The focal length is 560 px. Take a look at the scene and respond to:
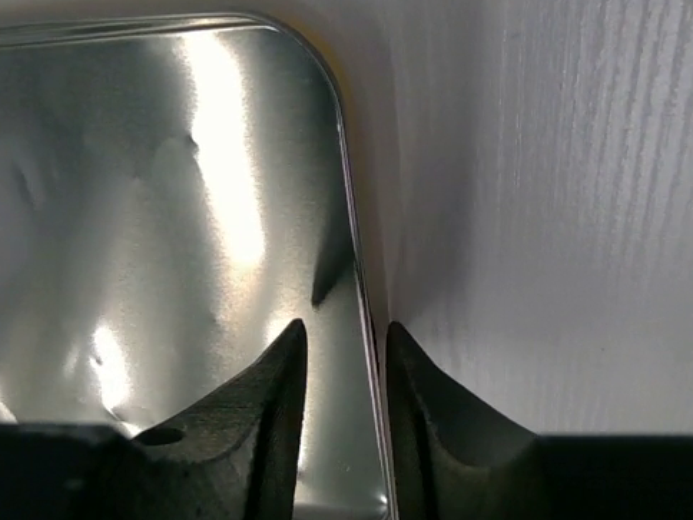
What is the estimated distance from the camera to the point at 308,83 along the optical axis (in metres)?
0.120

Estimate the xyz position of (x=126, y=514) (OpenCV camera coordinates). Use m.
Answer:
(-0.017, 0.019, 0.042)

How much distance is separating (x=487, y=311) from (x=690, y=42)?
0.071 m

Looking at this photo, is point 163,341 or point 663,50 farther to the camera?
point 163,341

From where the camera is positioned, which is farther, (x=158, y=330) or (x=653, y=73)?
(x=158, y=330)

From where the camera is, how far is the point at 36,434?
0.035 metres

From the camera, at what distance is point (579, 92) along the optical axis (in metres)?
0.109

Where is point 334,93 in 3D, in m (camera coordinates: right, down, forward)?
(-0.003, -0.035, 0.117)

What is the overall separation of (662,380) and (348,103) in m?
0.104

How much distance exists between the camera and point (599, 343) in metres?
0.138

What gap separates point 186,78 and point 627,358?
12.5 centimetres

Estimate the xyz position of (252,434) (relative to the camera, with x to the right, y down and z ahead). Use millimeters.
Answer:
(-13, 25, 80)

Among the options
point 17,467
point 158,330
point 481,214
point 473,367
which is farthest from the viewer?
point 158,330

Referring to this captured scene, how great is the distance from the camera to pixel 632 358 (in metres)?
0.138

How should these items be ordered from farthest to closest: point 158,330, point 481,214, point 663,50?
1. point 158,330
2. point 481,214
3. point 663,50

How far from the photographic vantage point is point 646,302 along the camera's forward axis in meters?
0.129

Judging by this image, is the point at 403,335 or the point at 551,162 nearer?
the point at 551,162

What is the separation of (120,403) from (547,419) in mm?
140

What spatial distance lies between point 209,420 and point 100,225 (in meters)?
0.088

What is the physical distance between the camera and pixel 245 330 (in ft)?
0.534

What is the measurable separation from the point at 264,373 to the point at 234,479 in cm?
4.9

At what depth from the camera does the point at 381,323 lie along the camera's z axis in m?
0.148

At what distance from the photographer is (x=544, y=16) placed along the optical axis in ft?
0.341
